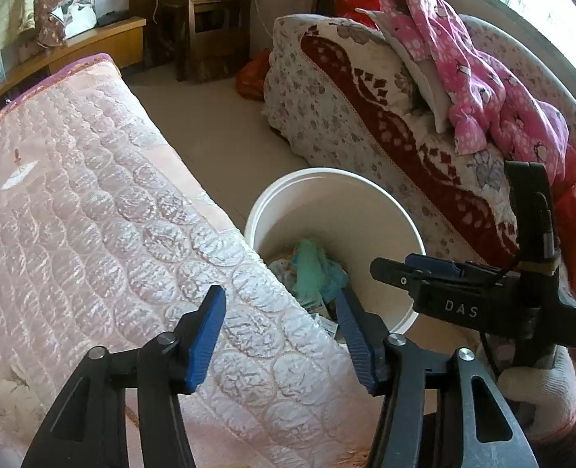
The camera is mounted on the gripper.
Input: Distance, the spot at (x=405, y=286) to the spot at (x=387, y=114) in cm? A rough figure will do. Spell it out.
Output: Forty-nine centimetres
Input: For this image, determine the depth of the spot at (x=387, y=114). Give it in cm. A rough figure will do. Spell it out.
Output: Fifty centimetres
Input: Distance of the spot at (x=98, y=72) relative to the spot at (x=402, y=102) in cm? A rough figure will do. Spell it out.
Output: Sixty-eight centimetres
